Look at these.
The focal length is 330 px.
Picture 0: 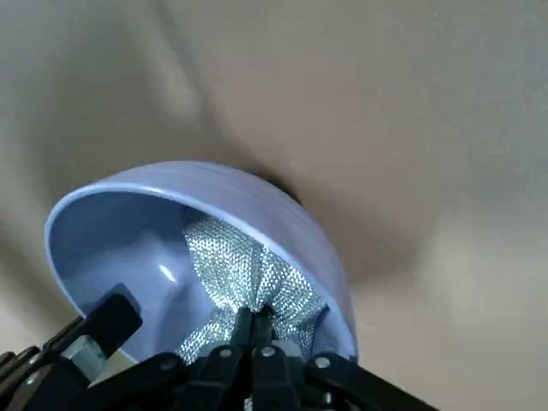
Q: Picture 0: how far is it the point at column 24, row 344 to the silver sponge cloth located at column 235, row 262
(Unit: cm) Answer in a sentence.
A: I get 42.9 centimetres.
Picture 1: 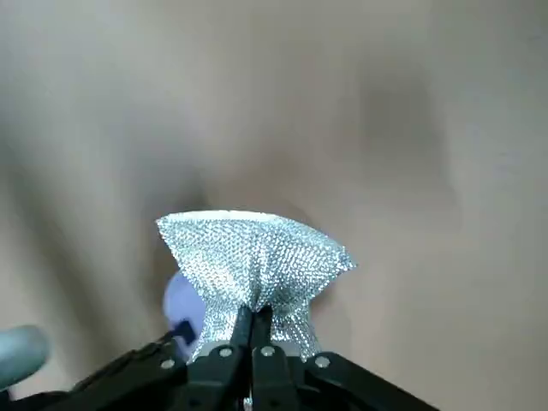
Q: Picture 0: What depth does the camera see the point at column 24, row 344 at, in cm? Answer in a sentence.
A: The camera is 41.9 centimetres from the point at column 24, row 344.
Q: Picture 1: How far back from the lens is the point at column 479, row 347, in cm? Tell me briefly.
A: Close to 31.9 centimetres.
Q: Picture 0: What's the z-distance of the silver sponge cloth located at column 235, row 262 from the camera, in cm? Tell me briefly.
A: Maybe 15.3 centimetres.
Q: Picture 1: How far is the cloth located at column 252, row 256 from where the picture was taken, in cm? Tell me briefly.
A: Roughly 14.9 centimetres.
